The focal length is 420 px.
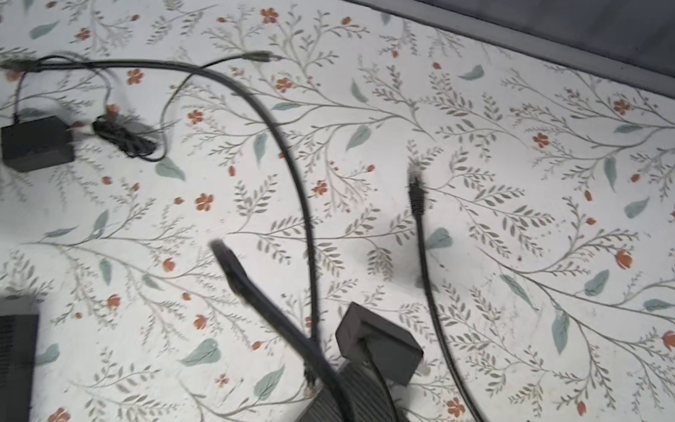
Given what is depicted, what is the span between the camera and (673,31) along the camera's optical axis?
391 mm

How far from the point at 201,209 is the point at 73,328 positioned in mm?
140

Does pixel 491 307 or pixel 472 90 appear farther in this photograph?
pixel 472 90

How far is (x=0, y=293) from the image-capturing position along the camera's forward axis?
1.217 feet

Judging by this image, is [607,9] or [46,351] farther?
[607,9]

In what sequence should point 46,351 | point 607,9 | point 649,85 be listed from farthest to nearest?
point 649,85 > point 607,9 > point 46,351

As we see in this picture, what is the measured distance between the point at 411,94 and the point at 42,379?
1.322 ft

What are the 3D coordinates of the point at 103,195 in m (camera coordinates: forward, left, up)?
(0.391, 0.214, 0.013)

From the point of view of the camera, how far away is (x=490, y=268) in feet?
1.230

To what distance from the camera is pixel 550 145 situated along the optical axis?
40.2cm

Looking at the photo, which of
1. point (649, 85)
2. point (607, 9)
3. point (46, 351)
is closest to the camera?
point (46, 351)

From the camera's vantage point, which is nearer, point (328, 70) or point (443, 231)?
point (443, 231)

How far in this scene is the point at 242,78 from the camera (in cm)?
41.8

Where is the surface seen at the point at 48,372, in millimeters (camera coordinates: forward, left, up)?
(356, 240, -126)

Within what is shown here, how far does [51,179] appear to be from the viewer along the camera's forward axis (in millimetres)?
394

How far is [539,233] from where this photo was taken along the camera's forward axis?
382 mm

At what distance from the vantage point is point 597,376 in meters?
0.354

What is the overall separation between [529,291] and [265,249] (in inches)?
9.49

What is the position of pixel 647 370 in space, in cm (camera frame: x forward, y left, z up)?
(35.5, -27.1, -13.1)

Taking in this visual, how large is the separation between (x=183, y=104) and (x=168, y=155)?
0.051m

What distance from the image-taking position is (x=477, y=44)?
1.403 ft

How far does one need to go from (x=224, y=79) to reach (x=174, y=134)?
0.071 meters

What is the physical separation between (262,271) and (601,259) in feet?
1.021
